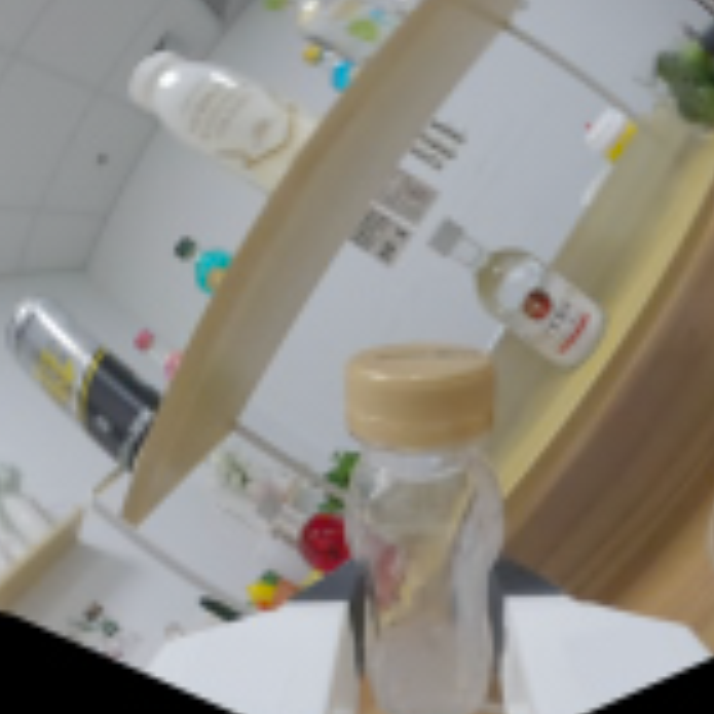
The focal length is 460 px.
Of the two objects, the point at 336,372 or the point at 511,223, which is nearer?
the point at 511,223

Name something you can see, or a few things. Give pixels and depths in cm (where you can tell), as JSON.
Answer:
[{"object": "clear bottle", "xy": [423, 547]}, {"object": "red-labelled bottle", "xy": [536, 305], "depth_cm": 20.1}, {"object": "white bottle", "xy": [218, 105], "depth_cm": 20.6}, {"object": "tall can", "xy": [69, 367], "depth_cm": 24.1}, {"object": "long wooden shelf", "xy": [362, 151]}, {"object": "green plant", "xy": [706, 79], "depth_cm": 15.3}]

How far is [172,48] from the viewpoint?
5.395 ft

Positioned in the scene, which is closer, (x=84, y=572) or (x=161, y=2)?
(x=84, y=572)

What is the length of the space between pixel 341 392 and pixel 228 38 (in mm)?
1996

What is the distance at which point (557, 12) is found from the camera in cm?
162.0

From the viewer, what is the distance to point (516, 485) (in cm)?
20.3

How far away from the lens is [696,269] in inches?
15.10

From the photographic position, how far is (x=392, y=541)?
9.9cm

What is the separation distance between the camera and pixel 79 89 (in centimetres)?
133.3

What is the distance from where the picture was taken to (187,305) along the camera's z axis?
2.184 meters

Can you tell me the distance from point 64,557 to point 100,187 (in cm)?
184.5

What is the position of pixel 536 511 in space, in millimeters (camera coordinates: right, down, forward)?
(193, 172, 445)

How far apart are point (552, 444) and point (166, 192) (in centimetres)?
236.3

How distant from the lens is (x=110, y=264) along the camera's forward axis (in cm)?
220.6

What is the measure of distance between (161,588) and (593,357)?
3.854ft

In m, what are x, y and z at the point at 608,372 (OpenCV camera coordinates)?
(0.117, 0.008, 0.187)

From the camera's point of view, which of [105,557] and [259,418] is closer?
[105,557]
